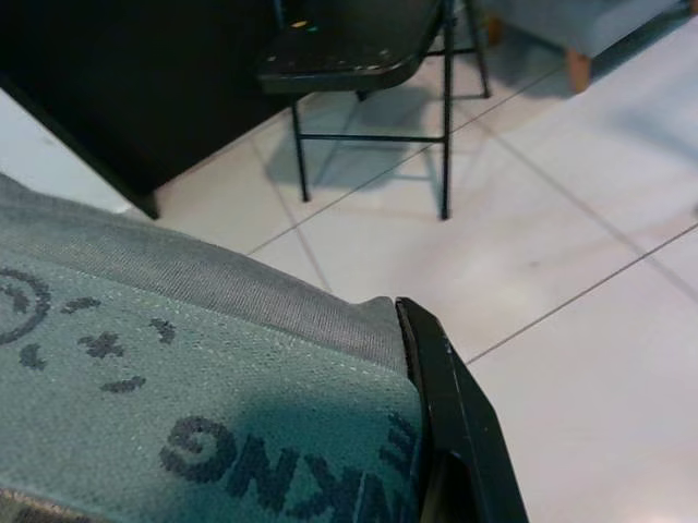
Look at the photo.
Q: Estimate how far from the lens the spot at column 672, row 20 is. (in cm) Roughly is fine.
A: I'd say 94 centimeters.
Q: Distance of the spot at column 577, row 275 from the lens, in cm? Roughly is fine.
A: The camera is 73 centimeters from the spot at column 577, row 275.
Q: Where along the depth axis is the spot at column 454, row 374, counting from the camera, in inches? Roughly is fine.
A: Its depth is about 3 inches.
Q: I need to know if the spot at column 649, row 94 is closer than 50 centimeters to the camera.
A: no
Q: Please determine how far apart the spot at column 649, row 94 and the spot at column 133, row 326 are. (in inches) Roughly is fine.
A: It's about 42 inches.
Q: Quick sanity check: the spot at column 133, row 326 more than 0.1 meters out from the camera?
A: no
